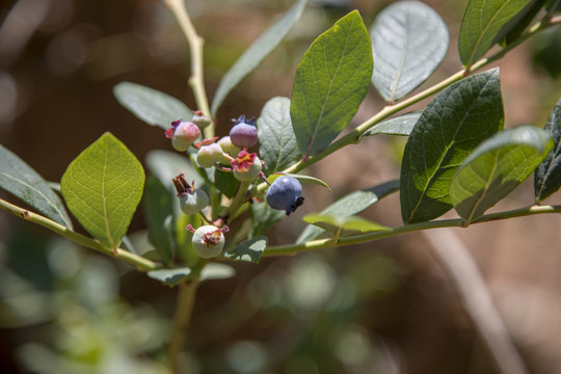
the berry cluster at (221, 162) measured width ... 4.4 centimeters
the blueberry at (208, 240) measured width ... 1.1 centimeters
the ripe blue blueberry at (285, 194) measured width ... 1.1 centimeters
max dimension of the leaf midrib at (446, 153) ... 5.1 centimeters
